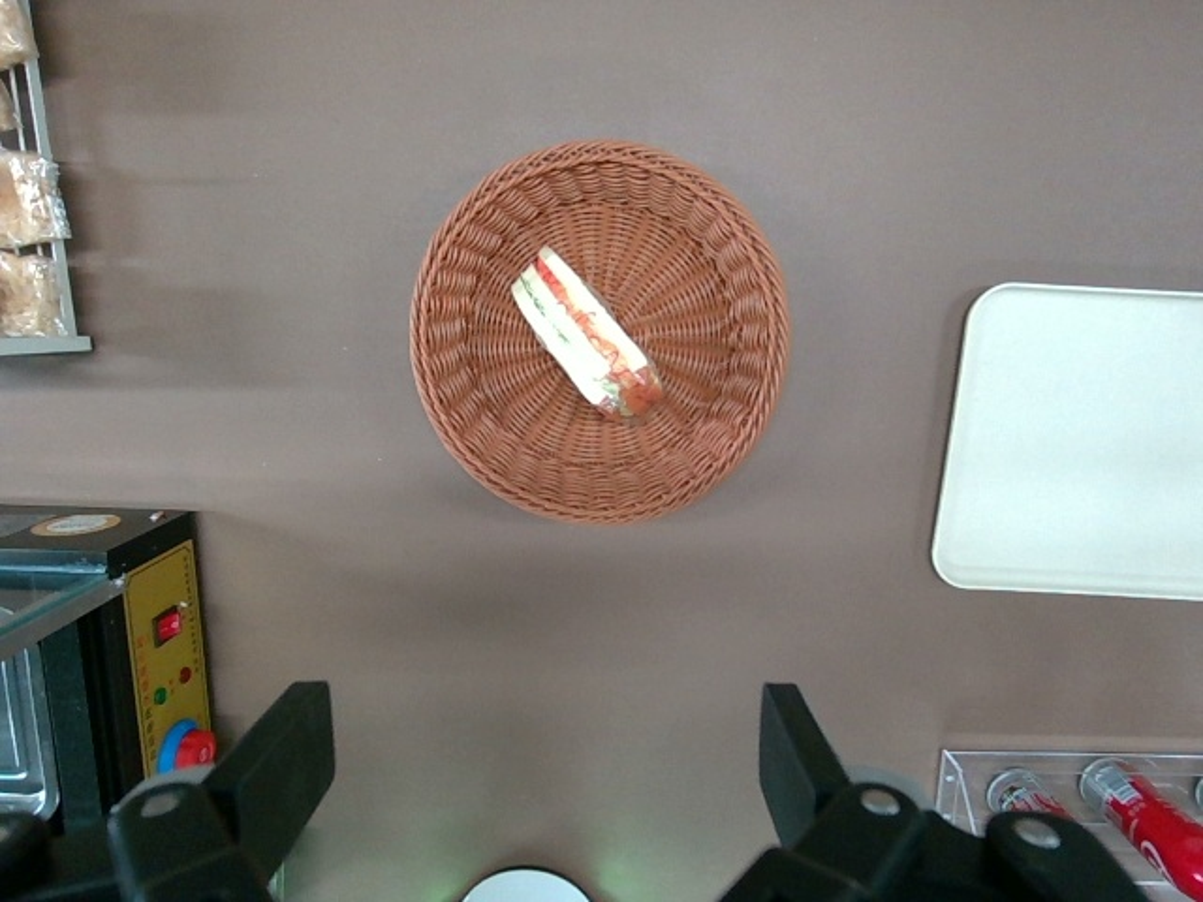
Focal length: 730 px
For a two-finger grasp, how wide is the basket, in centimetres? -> 29.1 centimeters
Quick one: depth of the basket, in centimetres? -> 59.6 centimeters
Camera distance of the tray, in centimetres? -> 62.2 centimeters
